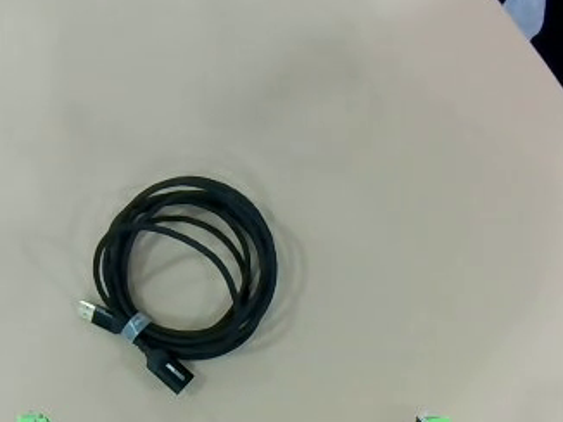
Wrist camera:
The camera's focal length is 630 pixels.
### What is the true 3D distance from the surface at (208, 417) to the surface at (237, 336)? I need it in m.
0.063 metres

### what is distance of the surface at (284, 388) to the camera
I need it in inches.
16.9 inches

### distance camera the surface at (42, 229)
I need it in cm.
44.3 centimetres

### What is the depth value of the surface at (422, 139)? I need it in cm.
48.8 centimetres

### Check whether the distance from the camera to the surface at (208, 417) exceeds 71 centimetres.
nope

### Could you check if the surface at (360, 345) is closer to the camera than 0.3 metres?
nope

